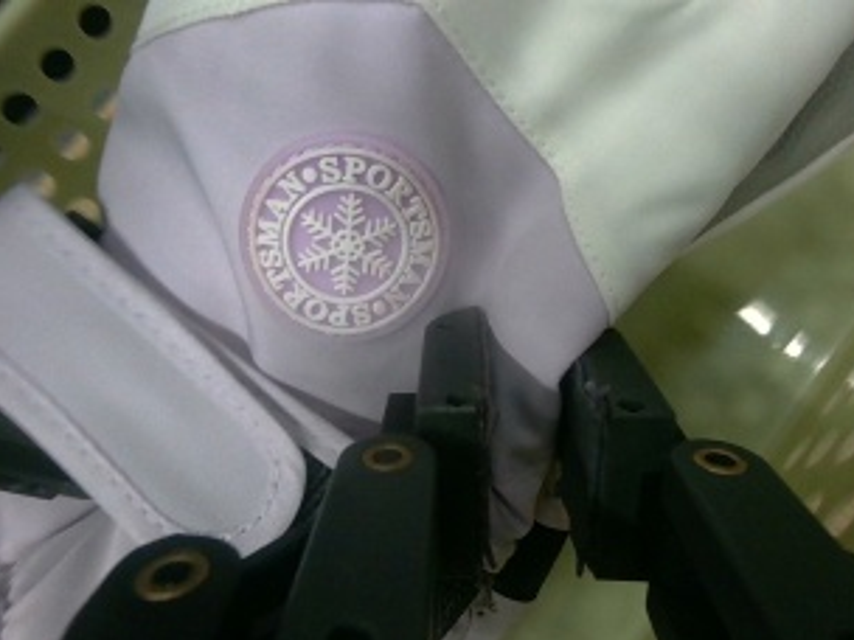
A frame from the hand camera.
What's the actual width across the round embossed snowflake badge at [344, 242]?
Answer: approx. 1.1 in
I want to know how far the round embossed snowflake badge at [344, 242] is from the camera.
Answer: approx. 3.5 in
